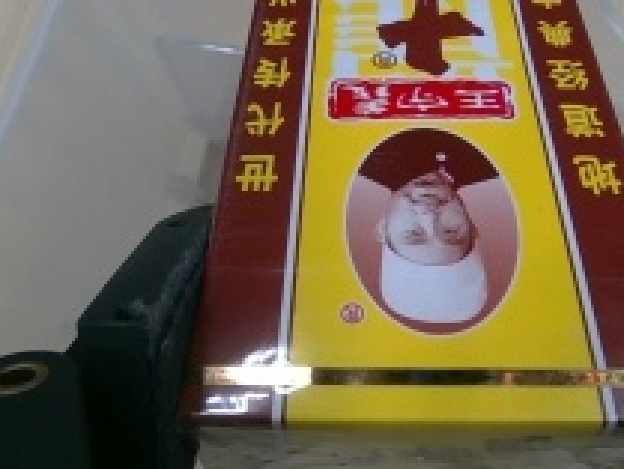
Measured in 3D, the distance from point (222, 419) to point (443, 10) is 0.074 meters.
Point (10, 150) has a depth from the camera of 0.139 meters.
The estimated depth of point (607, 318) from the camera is 0.073 meters.
